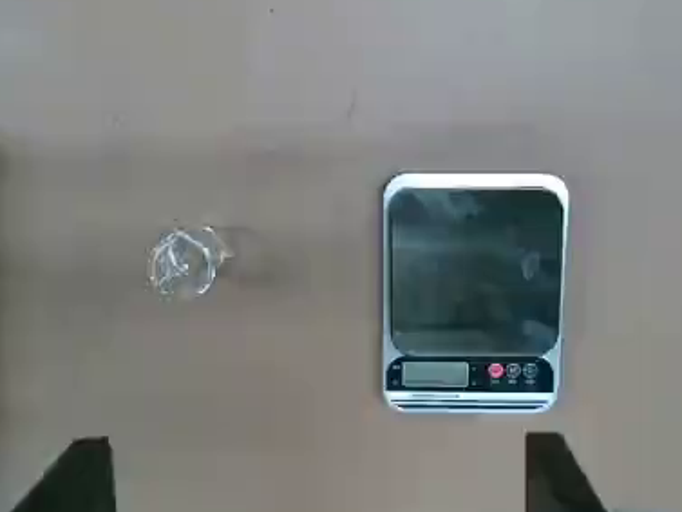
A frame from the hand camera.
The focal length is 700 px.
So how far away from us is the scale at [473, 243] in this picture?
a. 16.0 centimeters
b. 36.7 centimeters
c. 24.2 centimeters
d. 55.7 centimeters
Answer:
d
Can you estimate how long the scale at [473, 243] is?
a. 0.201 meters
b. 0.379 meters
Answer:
a
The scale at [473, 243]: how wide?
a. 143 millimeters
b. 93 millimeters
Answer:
a
